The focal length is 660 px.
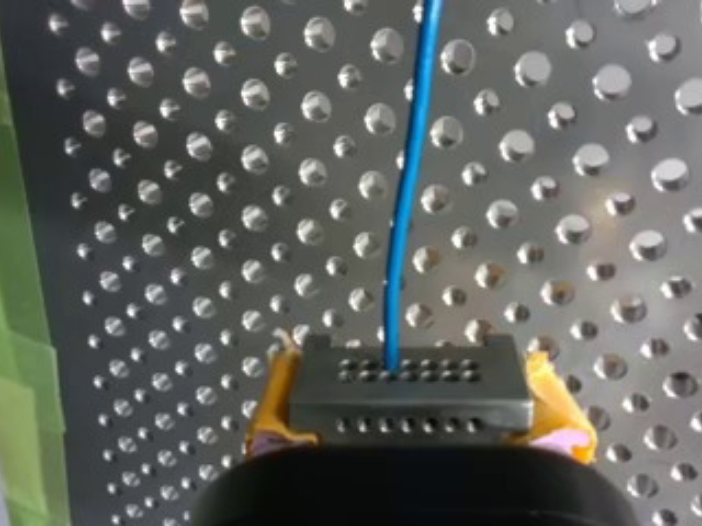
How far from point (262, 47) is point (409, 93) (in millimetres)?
46

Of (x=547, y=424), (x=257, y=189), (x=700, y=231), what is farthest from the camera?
(x=257, y=189)

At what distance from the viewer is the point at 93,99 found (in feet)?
0.745

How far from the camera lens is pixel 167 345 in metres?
0.260

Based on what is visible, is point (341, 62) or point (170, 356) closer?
point (341, 62)

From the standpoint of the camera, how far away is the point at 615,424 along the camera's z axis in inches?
7.89

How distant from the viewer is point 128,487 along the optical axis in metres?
0.306

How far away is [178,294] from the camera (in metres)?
0.247

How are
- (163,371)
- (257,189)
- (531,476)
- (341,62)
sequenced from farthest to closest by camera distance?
(163,371) > (257,189) > (341,62) > (531,476)

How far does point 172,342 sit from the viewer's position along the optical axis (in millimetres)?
259

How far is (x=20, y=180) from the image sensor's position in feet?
0.834

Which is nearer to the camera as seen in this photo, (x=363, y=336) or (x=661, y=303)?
(x=661, y=303)

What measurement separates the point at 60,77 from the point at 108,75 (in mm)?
20

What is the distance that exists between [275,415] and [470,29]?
11.4 cm

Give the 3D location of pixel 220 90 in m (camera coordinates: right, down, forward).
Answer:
(-0.040, -0.053, 0.208)

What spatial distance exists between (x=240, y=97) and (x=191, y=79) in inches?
0.67

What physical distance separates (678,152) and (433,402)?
0.343ft

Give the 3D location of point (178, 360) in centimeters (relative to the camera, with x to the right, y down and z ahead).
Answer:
(-6.7, 3.8, 26.1)

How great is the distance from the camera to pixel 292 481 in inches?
3.08

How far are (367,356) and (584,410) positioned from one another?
4.50 inches

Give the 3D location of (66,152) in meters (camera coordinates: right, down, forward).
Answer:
(-0.099, -0.038, 0.240)

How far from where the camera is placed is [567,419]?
4.29 inches

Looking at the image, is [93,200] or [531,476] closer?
[531,476]
